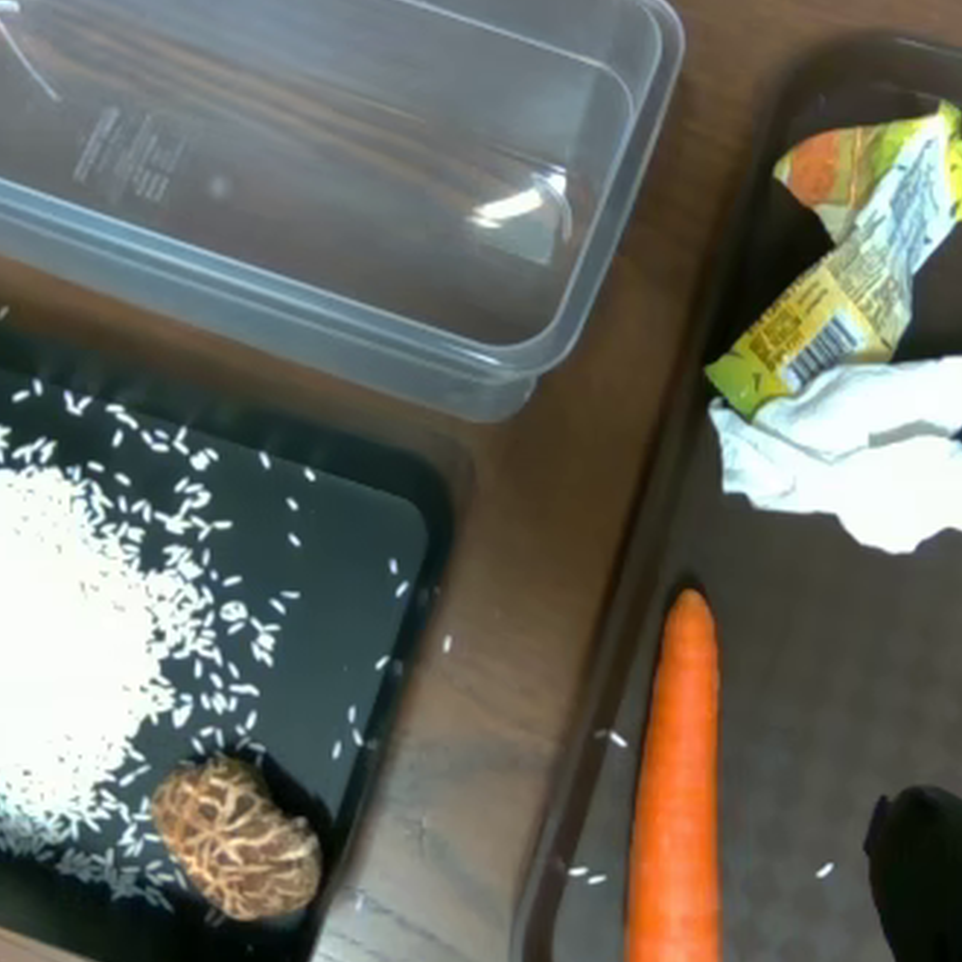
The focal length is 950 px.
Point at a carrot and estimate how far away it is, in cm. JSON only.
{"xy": [674, 919], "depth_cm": 30.1}
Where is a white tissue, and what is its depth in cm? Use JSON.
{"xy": [843, 453], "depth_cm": 32.6}
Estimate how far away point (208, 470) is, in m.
0.360
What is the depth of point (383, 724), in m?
0.337
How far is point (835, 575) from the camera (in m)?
0.345
